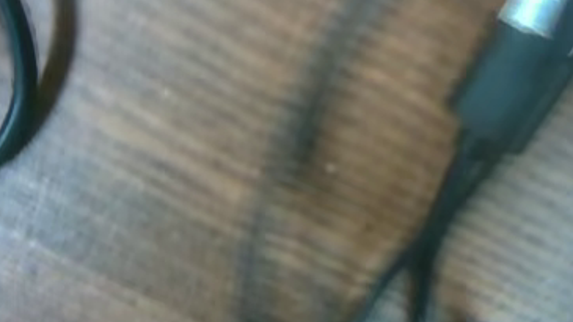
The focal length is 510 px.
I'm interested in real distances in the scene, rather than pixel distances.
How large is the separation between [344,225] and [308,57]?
3.0 cm

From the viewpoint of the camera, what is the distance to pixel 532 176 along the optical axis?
8.3 centimetres

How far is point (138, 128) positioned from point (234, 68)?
0.019 meters

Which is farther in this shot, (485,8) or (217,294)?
(217,294)

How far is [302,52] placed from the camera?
0.082 meters

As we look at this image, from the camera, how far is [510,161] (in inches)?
3.26

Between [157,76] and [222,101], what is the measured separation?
0.011m

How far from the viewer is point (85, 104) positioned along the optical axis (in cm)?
9.0

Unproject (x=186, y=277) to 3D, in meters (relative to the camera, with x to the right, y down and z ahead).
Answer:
(-0.018, 0.021, 0.097)

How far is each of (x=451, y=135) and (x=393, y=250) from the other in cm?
2.3

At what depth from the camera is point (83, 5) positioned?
8.5cm

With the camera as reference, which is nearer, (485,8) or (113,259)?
(485,8)

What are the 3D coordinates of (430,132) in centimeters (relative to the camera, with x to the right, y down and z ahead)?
(2.4, -0.5, 8.3)

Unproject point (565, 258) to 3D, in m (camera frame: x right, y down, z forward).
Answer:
(0.051, 0.018, 0.087)

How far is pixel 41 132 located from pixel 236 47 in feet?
0.120

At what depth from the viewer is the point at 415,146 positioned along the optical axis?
0.084m

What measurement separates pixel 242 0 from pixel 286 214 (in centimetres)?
3.6

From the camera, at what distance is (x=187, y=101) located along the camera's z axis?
87 mm

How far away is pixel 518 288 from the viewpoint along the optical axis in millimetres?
90

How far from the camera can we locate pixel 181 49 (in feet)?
0.278
